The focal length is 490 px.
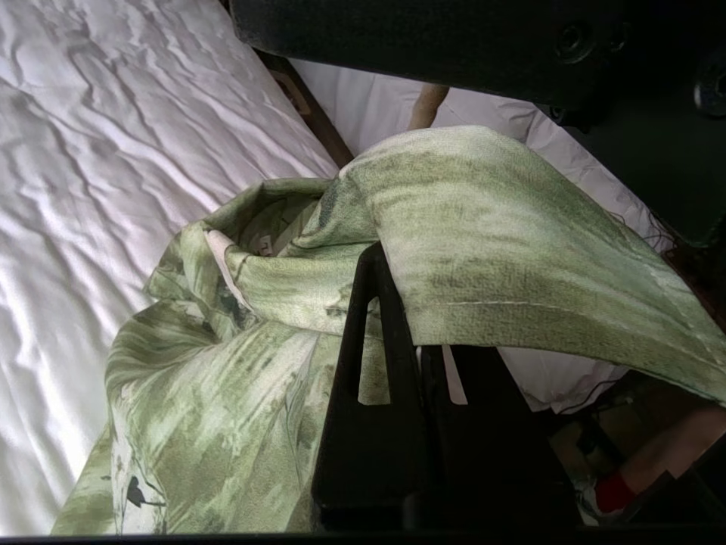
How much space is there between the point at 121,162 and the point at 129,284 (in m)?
0.185

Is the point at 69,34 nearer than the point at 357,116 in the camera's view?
Yes

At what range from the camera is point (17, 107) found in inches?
22.31

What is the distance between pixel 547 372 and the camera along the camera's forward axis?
1148 millimetres

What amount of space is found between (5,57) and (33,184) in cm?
22.7

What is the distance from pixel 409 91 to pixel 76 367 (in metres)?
1.163

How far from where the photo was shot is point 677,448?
103.3 centimetres

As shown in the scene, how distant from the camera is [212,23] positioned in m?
0.950

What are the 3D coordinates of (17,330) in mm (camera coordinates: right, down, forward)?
(-301, 50, 416)

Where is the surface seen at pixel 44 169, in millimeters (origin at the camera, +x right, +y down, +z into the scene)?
(-352, -113, 533)

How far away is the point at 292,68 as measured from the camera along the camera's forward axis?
165.8cm

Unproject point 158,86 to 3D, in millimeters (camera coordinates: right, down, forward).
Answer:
(-310, -281, 735)

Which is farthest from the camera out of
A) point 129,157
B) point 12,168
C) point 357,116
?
point 357,116

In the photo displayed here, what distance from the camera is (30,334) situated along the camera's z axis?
41.8 cm

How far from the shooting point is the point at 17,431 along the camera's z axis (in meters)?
0.370

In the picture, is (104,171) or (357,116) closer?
(104,171)

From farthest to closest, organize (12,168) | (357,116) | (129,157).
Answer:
(357,116), (129,157), (12,168)

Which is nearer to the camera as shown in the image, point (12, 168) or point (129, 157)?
point (12, 168)

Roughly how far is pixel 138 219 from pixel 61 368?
0.660 ft

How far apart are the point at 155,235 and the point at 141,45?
0.407 metres

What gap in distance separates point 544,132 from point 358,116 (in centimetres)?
53.3

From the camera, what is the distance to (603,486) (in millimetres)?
1281

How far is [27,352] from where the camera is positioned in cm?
40.9
